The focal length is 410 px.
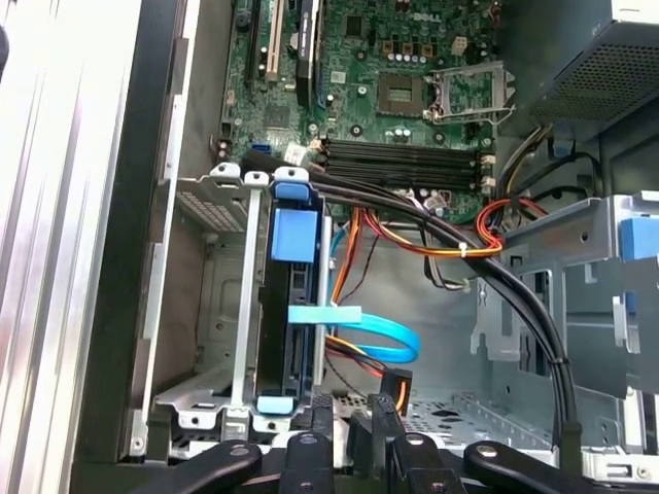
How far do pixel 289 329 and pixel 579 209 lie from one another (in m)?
0.178

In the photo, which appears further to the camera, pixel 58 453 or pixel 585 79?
pixel 58 453

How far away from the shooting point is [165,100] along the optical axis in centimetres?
19.9

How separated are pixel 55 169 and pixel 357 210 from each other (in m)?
0.282

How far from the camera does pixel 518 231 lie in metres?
0.303

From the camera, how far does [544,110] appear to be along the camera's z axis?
33.4 centimetres

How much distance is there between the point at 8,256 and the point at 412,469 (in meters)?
0.399

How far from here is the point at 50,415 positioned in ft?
1.104

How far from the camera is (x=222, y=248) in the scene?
1.183 ft

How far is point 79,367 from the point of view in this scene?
342 millimetres

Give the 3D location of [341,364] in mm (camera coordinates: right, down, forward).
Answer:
(10, 98, 351)

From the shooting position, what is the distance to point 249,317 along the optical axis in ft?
0.670

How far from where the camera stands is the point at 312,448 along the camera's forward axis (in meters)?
0.107

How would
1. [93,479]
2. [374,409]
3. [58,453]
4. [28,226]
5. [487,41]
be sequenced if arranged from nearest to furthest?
[374,409]
[93,479]
[58,453]
[28,226]
[487,41]

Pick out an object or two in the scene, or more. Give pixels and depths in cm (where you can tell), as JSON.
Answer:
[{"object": "blue cable", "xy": [406, 341]}, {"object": "disk", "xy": [275, 293], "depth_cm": 20.7}]

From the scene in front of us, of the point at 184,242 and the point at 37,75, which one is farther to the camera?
the point at 37,75

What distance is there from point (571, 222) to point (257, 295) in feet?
0.636

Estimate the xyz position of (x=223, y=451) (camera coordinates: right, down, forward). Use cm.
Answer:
(-2.7, 5.1, 10.3)
